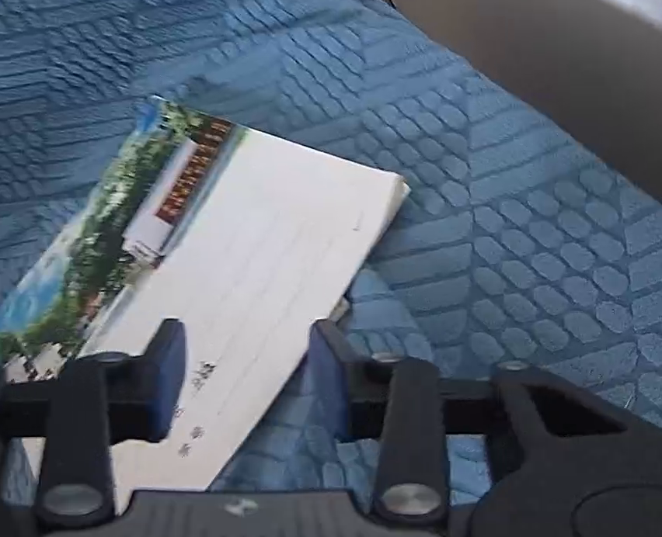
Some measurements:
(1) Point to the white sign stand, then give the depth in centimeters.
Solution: This photo doesn't show any white sign stand.
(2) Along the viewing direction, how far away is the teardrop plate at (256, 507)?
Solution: This photo doesn't show any teardrop plate.
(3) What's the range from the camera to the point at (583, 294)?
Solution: 17.3 cm.
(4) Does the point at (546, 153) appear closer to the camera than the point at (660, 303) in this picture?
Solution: Nope.
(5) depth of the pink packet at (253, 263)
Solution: I don't see the pink packet anywhere in the frame.
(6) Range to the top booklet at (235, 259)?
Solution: 24.2 cm.
